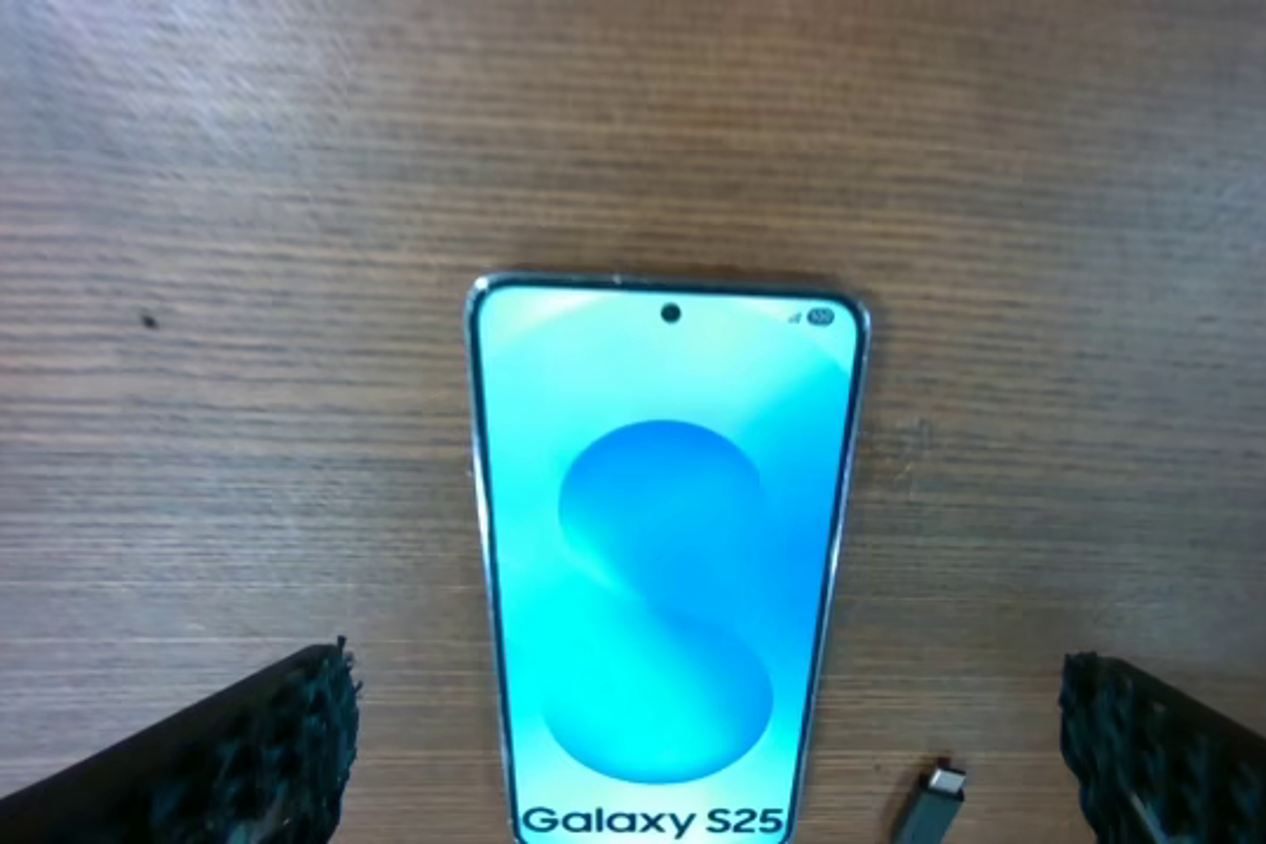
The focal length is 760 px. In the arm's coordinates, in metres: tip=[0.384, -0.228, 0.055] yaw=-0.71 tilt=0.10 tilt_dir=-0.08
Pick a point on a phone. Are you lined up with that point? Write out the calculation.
Phone: pixel (666, 390)
Where the gripper would land: (694, 485)
Offset right in the image ≈ -0.006 m
Offset up in the image ≈ 0.020 m
Image right, in the arm's axes = (cos(yaw), sin(yaw)) = (cos(-0.71), sin(-0.71)) = (0.758, -0.652)
Image up, in the arm's axes = (-sin(yaw), cos(yaw)) = (0.652, 0.758)
Move = offset right * image right + offset up * image up = -0.006 * (0.758, -0.652) + 0.020 * (0.652, 0.758) = (0.008, 0.019) m
Target = tip + move = (0.384, -0.228) + (0.008, 0.019) = (0.392, -0.209) m
Distance to move = sqrt(0.008^2 + 0.019^2) = 0.021 m
Lined up (within 0.02 m)? 0.021 >= 0.02, so no
